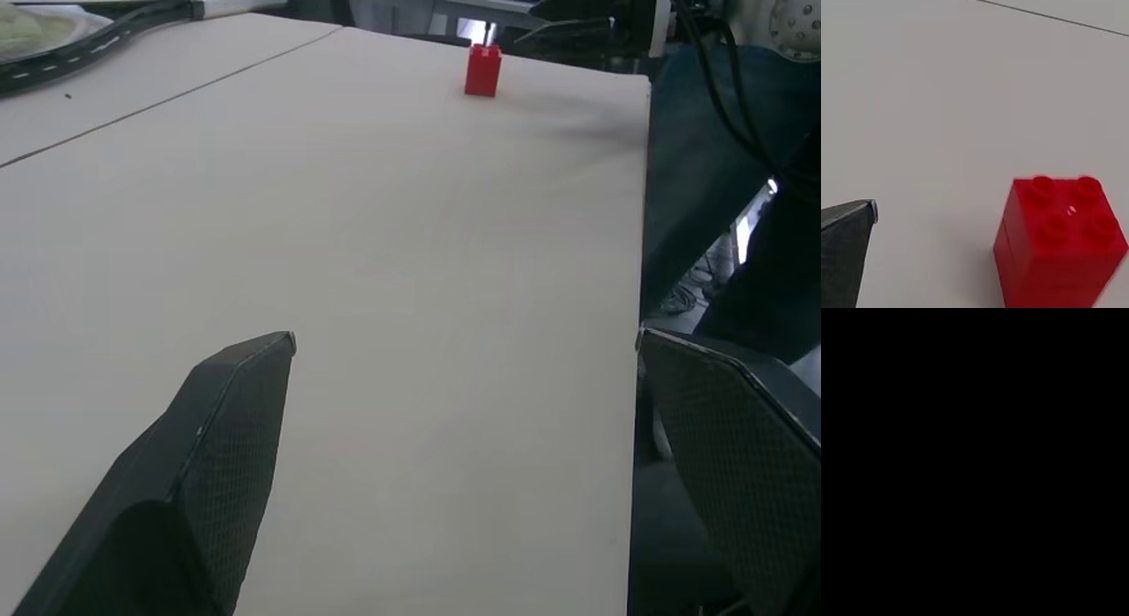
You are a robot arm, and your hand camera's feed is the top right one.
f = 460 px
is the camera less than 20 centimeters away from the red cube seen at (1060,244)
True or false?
true

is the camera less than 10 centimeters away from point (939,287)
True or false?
false

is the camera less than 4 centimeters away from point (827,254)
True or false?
false

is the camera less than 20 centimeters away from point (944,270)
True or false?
true

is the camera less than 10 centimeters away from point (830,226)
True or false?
true

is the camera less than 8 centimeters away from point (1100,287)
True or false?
false

